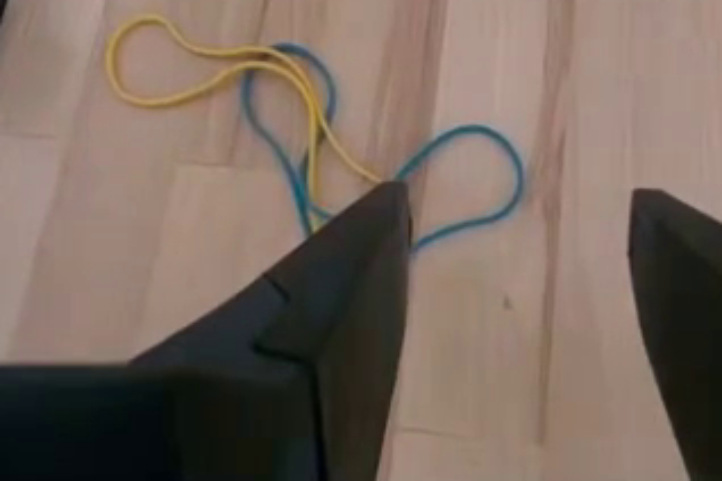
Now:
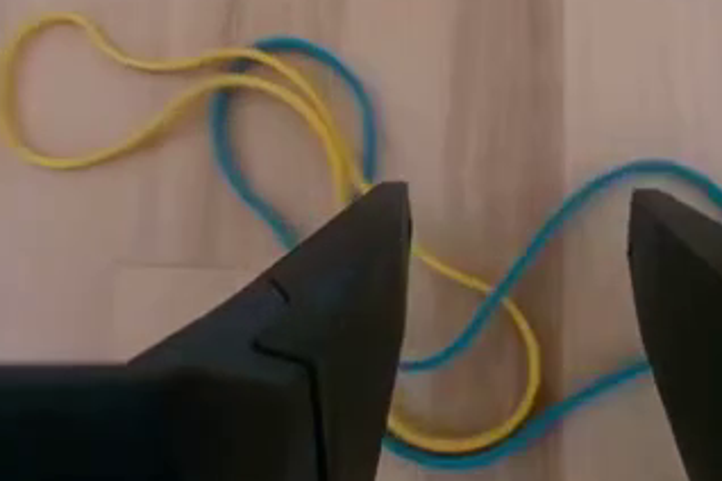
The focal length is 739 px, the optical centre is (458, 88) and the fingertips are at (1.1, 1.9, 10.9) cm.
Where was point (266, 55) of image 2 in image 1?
[278, 52]
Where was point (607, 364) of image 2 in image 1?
[441, 224]
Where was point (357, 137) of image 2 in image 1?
[325, 101]
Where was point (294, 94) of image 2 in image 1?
[292, 74]
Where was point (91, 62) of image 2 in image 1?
[169, 46]
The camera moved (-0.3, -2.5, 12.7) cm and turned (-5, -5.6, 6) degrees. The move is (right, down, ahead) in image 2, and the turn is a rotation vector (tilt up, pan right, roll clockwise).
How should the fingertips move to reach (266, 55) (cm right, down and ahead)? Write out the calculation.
Match in image 1: (278, 52)
Lens distortion: small
Corrected for the turn = (278, 52) rotated by (5, 5.6, -6) degrees = (346, 3)
Shift in x = 346 - 266 = 80 px
Pixels from centre = 346 - 458 = -112 px
Depth = (focal length * move right - pixels from centre * move ahead) / shift = (739 * (-0.3) - (-112) * 12.7) / 80 = (-221.7 - (-1422.4)) / 80 = 1200.7 / 80 = 15.0 cm
Right of the camera = (x - centre x) * depth / focal length = (266 - 458) * 15.0 / 739 = -3.9 cm
Down from the camera = (y - centre y) * depth / focal length = (55 - 88) * 15.0 / 739 = -0.7 cm
From the fingertips = (right, down, depth) - fingertips = (-3.9, -0.7, 15.0) - (1.1, 1.9, 10.9) = (-5.0, -2.6, 4.1) cm
Between the fingers? no
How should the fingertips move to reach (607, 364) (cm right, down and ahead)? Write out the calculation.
Match in image 1: (441, 224)
Lens distortion: small
Corrected for the turn = (441, 224) rotated by (5, 5.6, -6) degrees = (524, 156)
Shift in y = 156 - 364 = -208 px
Pixels from centre = 156 - 88 = 68 px
Depth = (focal length * move down - pixels from centre * move ahead) / shift = (739 * (-2.5) - 68 * 12.7) / (-208) = (-1847.5 - 863.6) / (-208) = -2711.1 / (-208) = 13.0 cm
Right of the camera = (x - centre x) * depth / focal length = (607 - 458) * 13.0 / 739 = 2.6 cm
Down from the camera = (y - centre y) * depth / focal length = (364 - 88) * 13.0 / 739 = 4.9 cm
From the fingertips = (right, down, depth) - fingertips = (2.6, 4.9, 13.0) - (1.1, 1.9, 10.9) = (1.5, 3.0, 2.1) cm
Between the fingers? no
